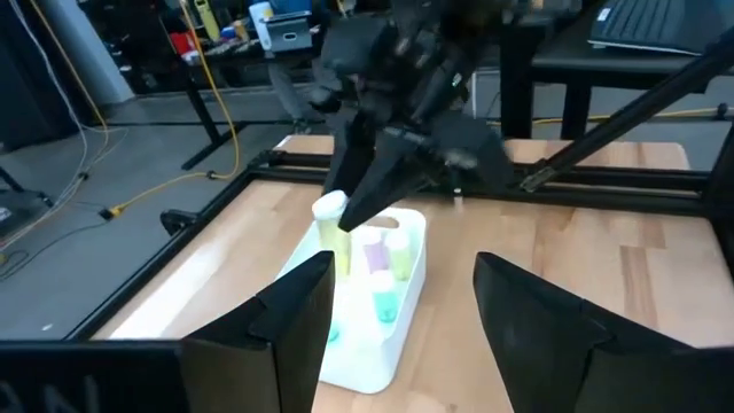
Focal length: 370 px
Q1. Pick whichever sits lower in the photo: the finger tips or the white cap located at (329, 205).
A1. In the photo, the finger tips appear lower than the white cap located at (329, 205).

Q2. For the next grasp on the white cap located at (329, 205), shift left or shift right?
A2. My answer: left.

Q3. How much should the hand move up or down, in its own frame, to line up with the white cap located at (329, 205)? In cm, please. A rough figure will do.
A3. You'd move 4 cm down.

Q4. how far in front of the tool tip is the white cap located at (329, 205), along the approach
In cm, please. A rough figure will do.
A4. 17 cm from the fingertips.

